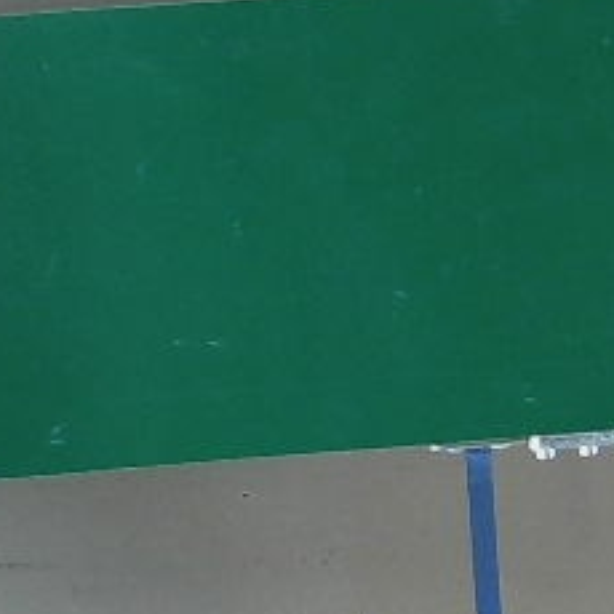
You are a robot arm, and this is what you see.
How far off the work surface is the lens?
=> 47.7 cm
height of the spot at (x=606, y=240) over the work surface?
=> 6.5 cm
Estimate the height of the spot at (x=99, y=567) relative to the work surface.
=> 0.0 cm
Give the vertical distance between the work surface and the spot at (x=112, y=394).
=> 6.6 cm
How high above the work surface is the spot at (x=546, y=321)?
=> 6.6 cm
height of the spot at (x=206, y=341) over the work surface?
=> 6.6 cm
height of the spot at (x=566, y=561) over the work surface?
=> 0.0 cm
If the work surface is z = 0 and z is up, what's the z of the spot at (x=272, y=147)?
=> 6.6 cm
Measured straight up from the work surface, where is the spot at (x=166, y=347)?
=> 6.6 cm
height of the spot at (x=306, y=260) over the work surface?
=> 6.6 cm
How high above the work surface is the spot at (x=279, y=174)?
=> 6.6 cm
